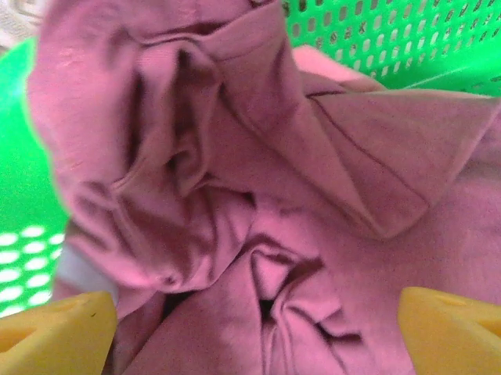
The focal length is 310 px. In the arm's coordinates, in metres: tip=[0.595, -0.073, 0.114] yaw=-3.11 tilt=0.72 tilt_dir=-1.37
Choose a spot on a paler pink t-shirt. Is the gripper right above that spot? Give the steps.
Paler pink t-shirt: pixel (321, 62)
Spot straight below the gripper: (272, 291)
Gap right in the picture: about 0.029 m
Gap up in the picture: about 0.102 m
Picture right, in the arm's axes = (cos(yaw), sin(yaw)) = (cos(-3.11), sin(-3.11)) = (-1.000, -0.032)
Picture up, in the arm's axes = (-sin(yaw), cos(yaw)) = (0.032, -1.000)
Move = gap right * picture right + gap up * picture up = 0.029 * (-1.000, -0.032) + 0.102 * (0.032, -1.000) = (-0.026, -0.103) m
Goal = tip + move = (0.595, -0.073) + (-0.026, -0.103) = (0.569, -0.176) m
Distance to move = sqrt((-0.026)^2 + (-0.103)^2) = 0.106 m
Lined up (within 0.02 m)? 0.106 >= 0.02, so no
